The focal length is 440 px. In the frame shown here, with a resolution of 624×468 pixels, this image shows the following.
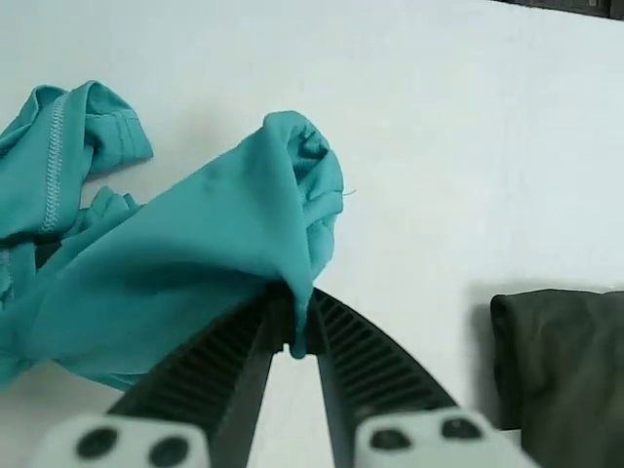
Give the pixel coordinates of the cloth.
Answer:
[196,263]

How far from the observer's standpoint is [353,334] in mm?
113

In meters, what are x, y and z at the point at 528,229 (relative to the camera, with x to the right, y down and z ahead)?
(0.128, -0.003, 0.271)

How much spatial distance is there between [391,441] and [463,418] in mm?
15

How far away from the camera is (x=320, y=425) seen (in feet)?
0.781

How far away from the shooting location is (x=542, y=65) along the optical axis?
0.300 m

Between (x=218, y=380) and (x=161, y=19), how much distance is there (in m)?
0.286

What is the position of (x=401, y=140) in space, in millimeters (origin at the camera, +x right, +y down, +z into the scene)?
(52, -60, 283)

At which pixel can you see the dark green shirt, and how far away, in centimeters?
[565, 370], 21.6 centimeters

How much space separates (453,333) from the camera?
0.254m

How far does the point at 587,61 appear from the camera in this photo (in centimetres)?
30.1

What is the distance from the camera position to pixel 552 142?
28.6cm

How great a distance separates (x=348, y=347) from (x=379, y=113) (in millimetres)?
212

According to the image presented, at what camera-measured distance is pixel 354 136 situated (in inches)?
11.15

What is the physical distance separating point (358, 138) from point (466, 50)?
0.101m

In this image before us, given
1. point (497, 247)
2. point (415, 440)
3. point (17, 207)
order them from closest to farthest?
point (415, 440) → point (17, 207) → point (497, 247)

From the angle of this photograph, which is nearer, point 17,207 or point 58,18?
point 17,207

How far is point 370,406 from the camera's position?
87 millimetres
